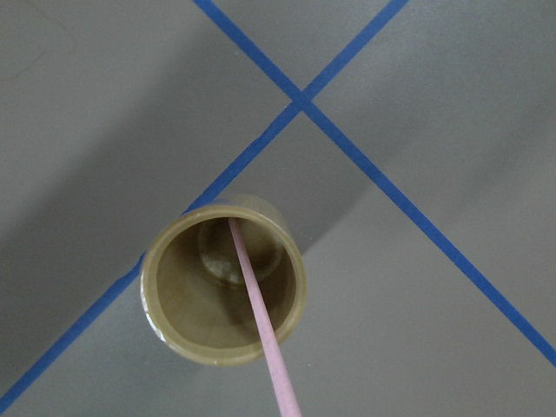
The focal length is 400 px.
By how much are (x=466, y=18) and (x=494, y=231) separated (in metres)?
0.170

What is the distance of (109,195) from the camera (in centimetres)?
32.1

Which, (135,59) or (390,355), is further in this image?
(390,355)

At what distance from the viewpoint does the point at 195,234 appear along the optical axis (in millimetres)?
311

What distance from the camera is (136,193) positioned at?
1.052ft

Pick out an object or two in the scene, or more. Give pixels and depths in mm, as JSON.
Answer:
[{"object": "tan cup", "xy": [163, 306], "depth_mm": 208}]

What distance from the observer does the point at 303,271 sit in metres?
0.200

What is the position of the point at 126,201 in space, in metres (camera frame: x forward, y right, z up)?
(0.321, -0.122, 0.005)

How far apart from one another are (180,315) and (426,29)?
0.275m

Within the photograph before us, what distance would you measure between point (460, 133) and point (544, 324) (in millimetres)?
176

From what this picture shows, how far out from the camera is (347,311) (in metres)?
0.332

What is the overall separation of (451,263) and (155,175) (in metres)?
0.250

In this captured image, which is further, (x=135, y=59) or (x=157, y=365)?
(x=157, y=365)

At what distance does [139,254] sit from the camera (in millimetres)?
325

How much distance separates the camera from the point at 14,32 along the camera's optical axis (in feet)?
1.009

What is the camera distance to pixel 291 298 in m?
0.213

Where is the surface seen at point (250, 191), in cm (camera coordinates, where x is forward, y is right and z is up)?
(32.0, -2.3, 1.3)
